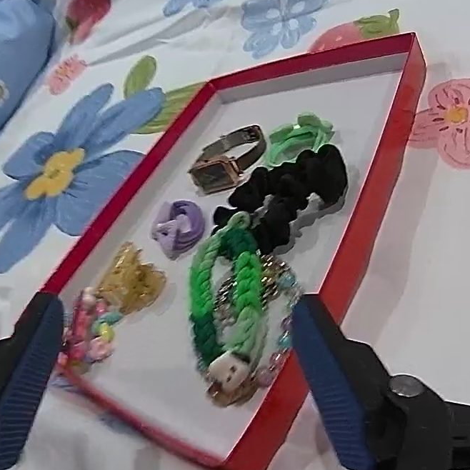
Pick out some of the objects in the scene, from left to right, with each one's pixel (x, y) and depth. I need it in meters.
- gold hair claw clip: [129, 285], 0.270 m
- purple hair tie: [178, 226], 0.295 m
- wristwatch: [213, 171], 0.317 m
- green braided hair tie: [235, 239], 0.220 m
- black scrunchie: [290, 186], 0.237 m

